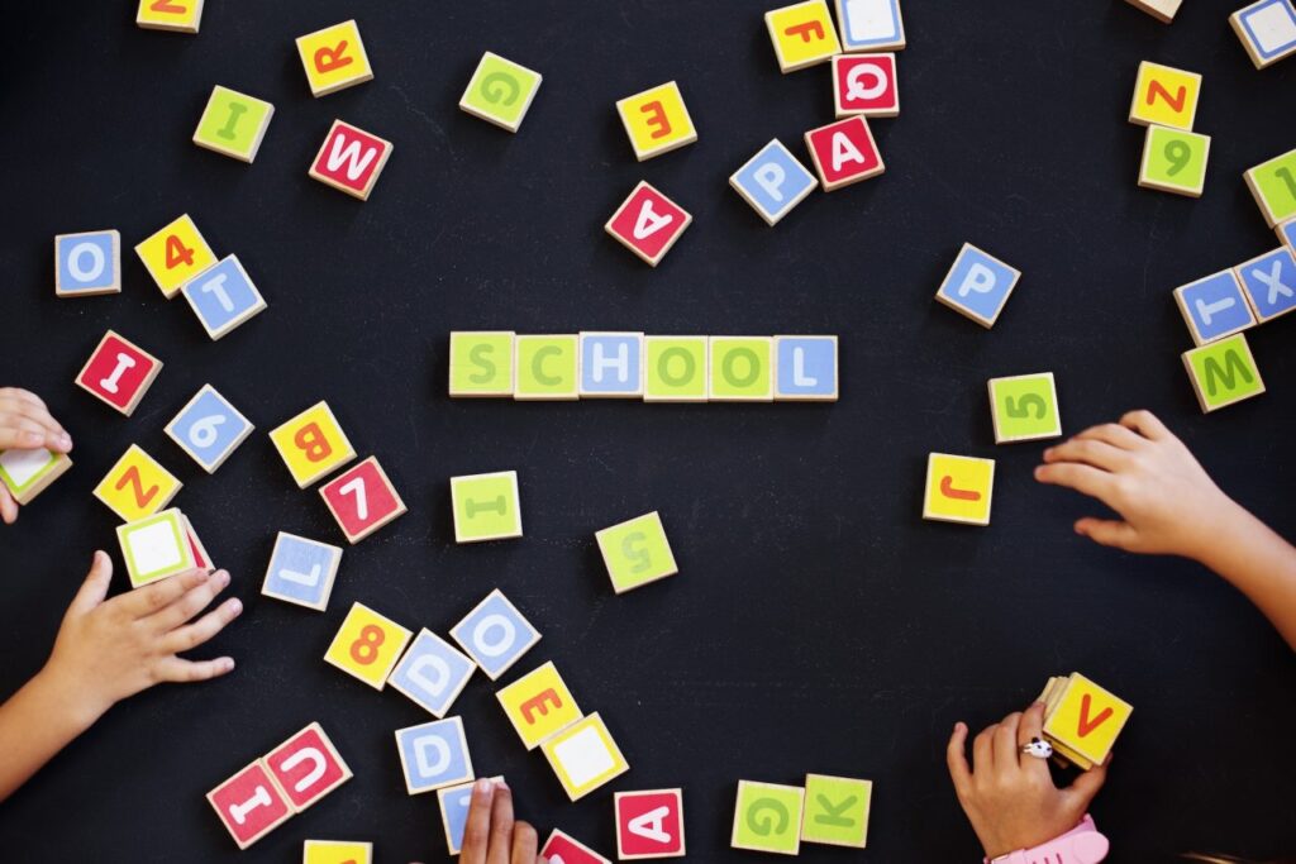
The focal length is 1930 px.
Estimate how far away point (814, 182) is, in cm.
112.0
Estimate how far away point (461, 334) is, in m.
1.119
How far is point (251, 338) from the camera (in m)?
1.135
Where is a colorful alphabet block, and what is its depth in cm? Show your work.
Position in the image: (432, 673)
Edge pixels: (420, 630), (444, 715)
Size in pixels = √((444 − 420)² + (715 − 630)²) = 88 px
Physical size ≈ 5.1 cm
Depth = focal length × physical size ÷ size in pixels = 1930 × 5.1 ÷ 88 = 111.9 cm
